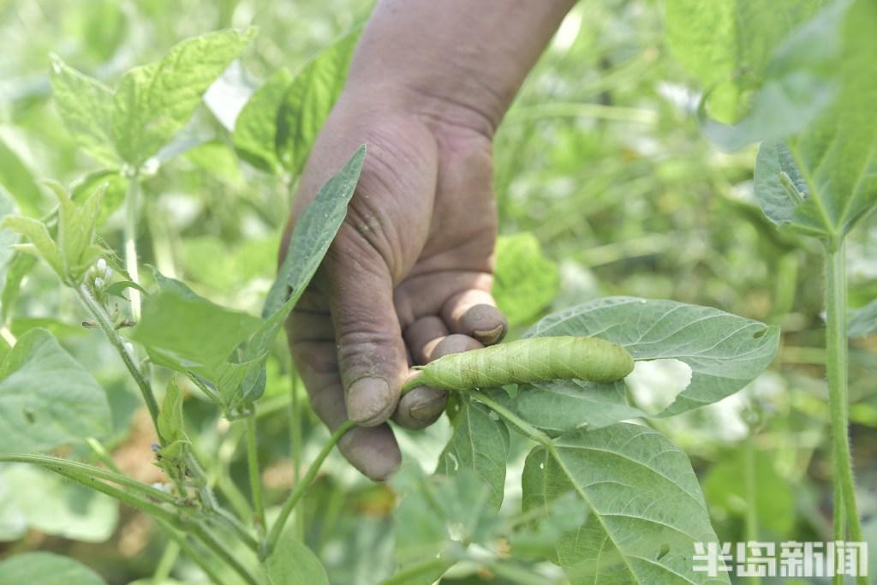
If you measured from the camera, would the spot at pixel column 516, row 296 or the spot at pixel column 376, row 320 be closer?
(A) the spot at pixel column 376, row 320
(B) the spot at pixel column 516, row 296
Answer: A
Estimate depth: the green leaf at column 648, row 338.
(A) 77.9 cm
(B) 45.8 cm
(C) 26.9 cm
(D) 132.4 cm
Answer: B
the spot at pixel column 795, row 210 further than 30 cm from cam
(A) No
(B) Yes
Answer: B
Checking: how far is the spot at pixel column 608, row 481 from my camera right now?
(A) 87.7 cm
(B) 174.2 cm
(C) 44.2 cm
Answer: C
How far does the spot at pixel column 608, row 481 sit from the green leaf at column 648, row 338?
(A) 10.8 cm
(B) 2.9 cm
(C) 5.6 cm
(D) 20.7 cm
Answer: C
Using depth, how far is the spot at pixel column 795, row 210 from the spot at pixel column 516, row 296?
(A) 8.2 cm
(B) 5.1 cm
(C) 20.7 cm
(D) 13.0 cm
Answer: C
